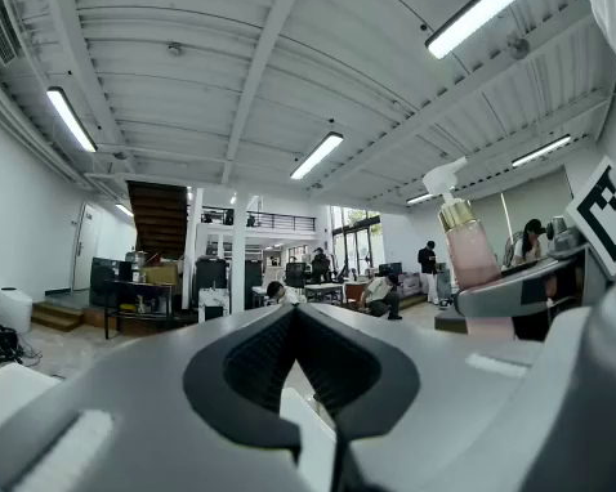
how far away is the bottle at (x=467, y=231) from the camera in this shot about 0.16 m
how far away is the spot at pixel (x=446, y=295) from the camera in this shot about 4.81 m
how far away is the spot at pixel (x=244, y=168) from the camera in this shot about 3.08 m
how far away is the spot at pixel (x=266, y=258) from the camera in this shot about 5.95 m
